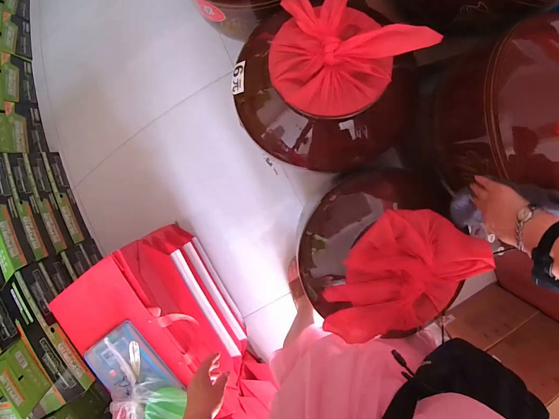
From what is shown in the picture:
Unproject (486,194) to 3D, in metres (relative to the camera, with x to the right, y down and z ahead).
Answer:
(0.305, -0.028, 0.421)

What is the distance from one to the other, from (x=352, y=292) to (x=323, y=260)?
0.856 feet

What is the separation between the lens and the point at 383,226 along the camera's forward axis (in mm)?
575

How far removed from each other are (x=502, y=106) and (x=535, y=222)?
0.462 metres

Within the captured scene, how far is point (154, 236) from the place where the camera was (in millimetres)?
999

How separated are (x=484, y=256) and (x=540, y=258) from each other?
0.847ft

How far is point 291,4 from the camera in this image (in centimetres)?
54.2

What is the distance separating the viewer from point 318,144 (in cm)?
81.4

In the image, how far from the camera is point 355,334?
2.018 feet

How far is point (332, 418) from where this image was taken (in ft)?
0.989

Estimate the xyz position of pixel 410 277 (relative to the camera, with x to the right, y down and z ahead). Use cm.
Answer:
(23.6, 12.5, 55.7)

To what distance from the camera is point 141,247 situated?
2.892ft

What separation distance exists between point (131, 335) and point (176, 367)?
0.494 feet

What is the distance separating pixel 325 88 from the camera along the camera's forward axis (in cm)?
56.8

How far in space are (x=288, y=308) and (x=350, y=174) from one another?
0.641 meters

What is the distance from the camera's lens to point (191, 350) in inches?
32.77

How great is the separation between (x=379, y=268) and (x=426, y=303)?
13.9cm

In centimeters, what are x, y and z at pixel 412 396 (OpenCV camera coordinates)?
(18.8, 28.8, 41.4)
